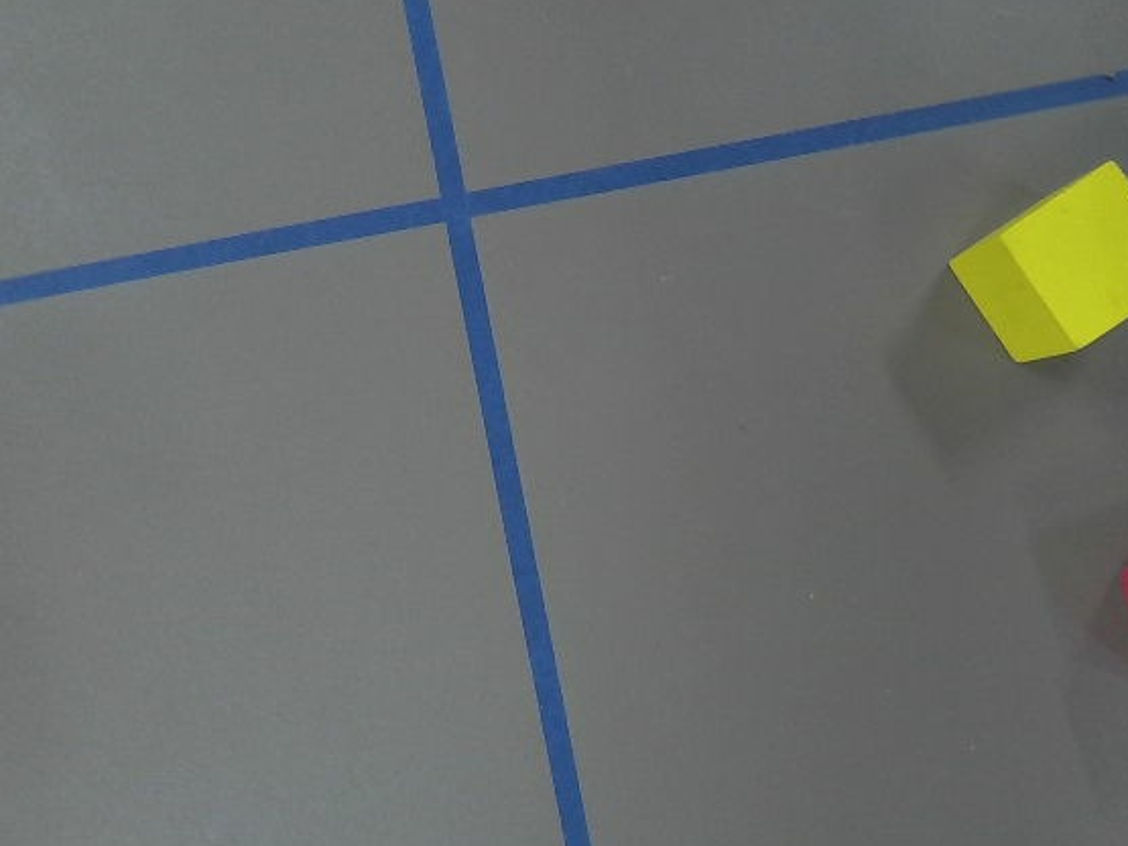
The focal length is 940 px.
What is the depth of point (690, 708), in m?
0.376
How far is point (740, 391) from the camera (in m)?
0.377
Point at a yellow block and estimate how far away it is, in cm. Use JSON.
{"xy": [1086, 259], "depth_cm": 33.0}
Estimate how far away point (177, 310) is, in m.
0.373
